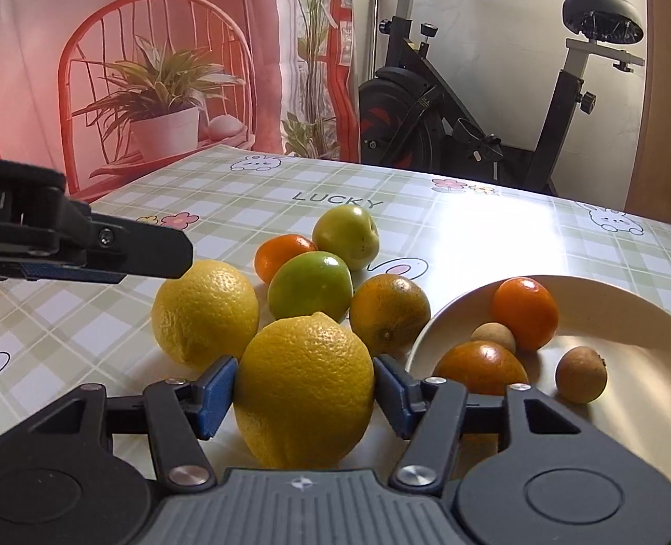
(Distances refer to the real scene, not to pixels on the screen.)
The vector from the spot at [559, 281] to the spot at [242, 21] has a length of 76 cm.
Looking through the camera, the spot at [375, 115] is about 123 cm away.
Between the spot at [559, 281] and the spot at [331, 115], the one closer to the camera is the spot at [559, 281].
